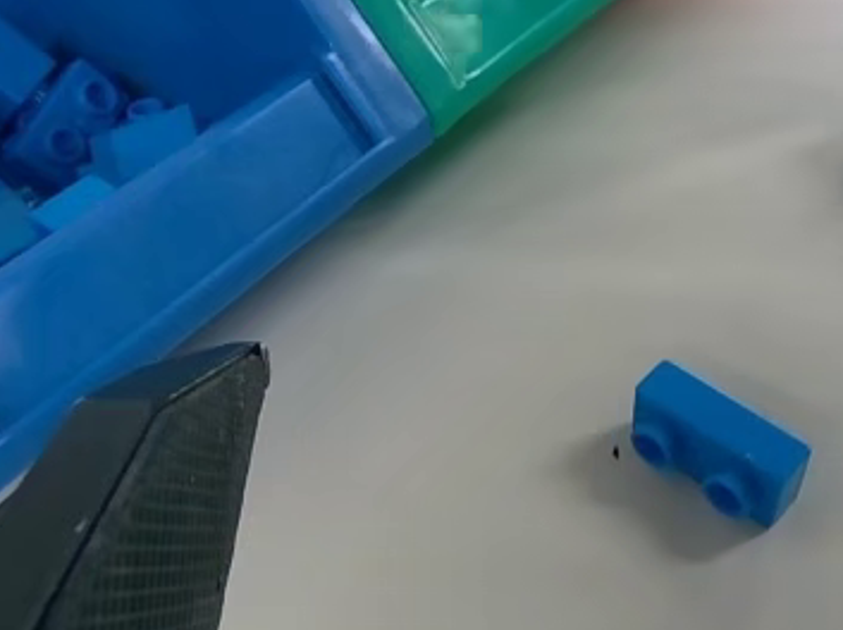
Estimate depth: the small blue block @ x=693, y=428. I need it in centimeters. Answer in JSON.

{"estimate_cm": 17.2}

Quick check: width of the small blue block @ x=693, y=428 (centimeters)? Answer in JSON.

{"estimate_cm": 1.7}

